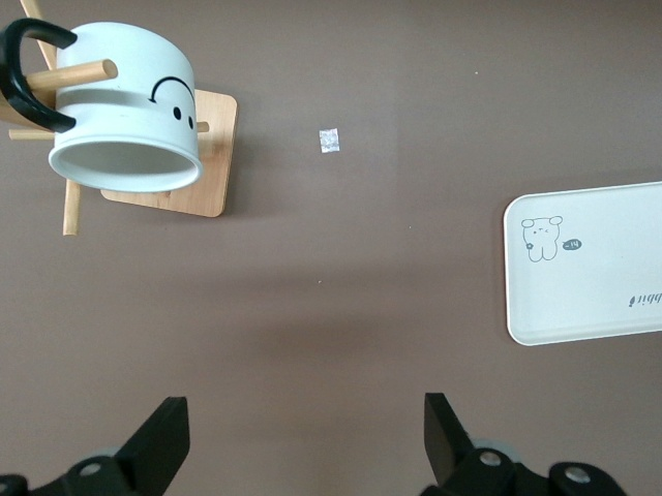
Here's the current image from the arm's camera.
To put the small pale scrap where the cup is, should it go right or left in the photo?
left
Would carrying the cup to the small pale scrap move it farther from the camera or closer to the camera?
farther
